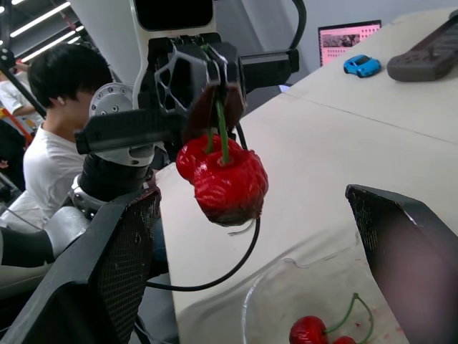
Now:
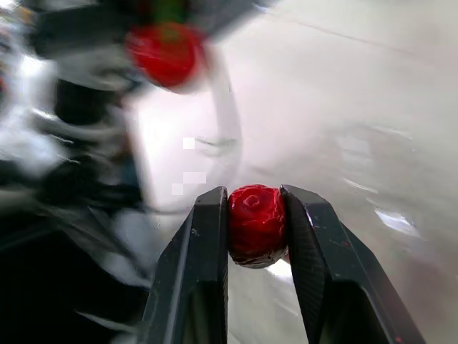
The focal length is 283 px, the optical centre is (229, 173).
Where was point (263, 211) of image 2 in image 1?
moved
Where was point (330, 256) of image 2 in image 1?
on the gripper
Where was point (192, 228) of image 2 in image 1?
on the gripper
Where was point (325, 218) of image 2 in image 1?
on the gripper
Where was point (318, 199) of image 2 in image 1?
on the gripper
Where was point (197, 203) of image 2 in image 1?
on the gripper
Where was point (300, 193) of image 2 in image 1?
on the gripper
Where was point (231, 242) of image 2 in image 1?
on the gripper
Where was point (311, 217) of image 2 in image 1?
on the gripper
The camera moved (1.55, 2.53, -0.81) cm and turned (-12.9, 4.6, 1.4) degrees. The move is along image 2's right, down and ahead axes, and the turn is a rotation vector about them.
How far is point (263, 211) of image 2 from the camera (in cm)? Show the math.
In image 1: it moved, so can't triangulate
Estimated depth ≈ 8.4 cm
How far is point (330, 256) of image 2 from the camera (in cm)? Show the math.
In image 1: it moves with the camera, so can't triangulate
Estimated depth ≈ 6.0 cm
